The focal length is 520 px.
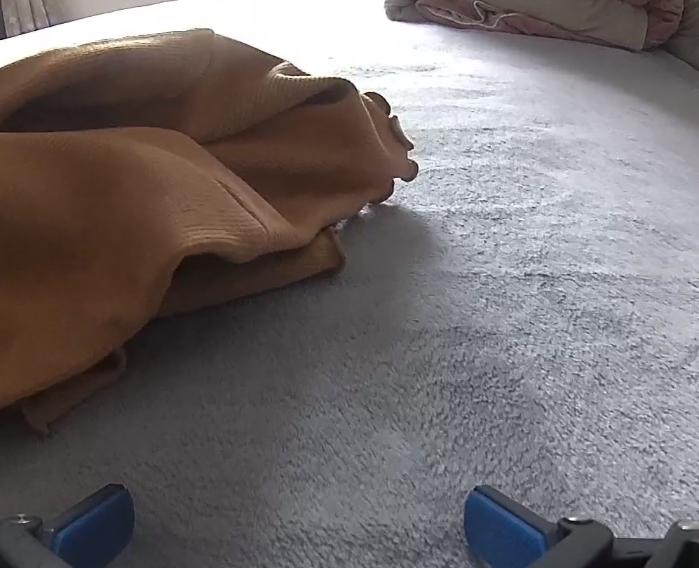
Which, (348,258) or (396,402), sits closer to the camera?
(396,402)

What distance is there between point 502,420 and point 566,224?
0.494 feet

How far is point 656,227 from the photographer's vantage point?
0.930ft

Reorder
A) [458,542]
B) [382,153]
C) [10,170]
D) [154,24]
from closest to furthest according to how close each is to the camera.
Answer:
1. [458,542]
2. [10,170]
3. [382,153]
4. [154,24]

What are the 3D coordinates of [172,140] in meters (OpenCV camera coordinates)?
(-0.072, -0.062, 0.203)

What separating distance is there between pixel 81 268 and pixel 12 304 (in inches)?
1.19

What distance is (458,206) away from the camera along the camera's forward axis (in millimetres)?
293

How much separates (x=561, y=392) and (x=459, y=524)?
0.229 ft

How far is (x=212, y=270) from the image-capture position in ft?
0.68

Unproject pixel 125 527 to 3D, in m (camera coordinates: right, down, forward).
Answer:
(-0.057, 0.061, 0.113)

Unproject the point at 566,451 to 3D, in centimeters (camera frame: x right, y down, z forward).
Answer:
(7.6, 5.5, 16.2)

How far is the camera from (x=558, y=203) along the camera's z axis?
0.30 metres

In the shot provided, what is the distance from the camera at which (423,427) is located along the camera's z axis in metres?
0.17

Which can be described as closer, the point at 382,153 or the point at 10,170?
the point at 10,170

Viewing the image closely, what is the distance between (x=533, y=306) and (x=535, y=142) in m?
0.20

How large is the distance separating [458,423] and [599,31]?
33.83 inches

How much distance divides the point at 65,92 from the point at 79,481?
15.6cm

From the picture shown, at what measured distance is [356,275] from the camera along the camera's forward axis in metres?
0.24

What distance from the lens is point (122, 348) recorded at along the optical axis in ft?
0.63

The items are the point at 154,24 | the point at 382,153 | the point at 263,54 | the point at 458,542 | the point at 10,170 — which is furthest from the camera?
the point at 154,24

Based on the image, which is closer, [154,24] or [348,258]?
[348,258]

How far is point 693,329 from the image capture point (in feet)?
0.69

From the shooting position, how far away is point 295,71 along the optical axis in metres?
0.25
